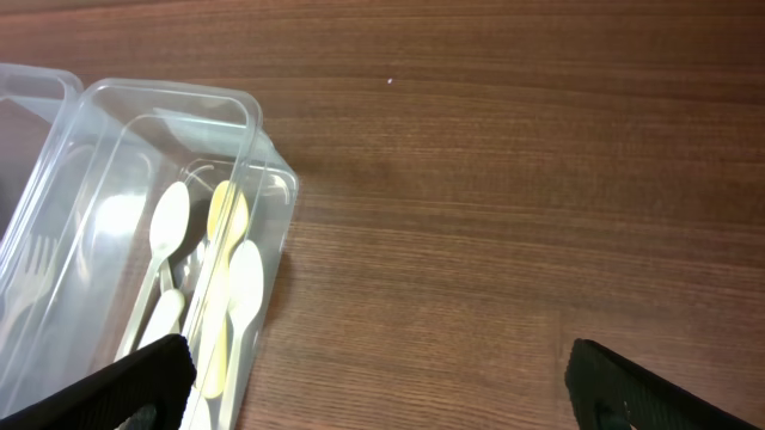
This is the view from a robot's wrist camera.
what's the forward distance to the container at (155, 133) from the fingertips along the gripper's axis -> About 8.7 in.
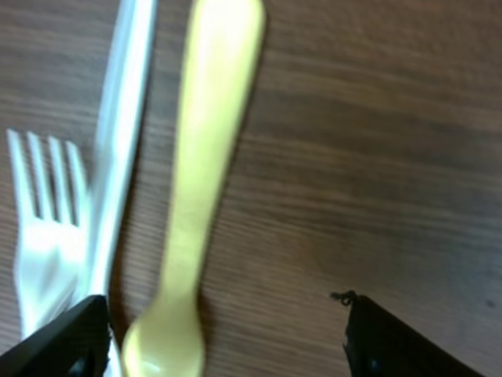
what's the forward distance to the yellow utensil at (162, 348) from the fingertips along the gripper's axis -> About 0.5 in.
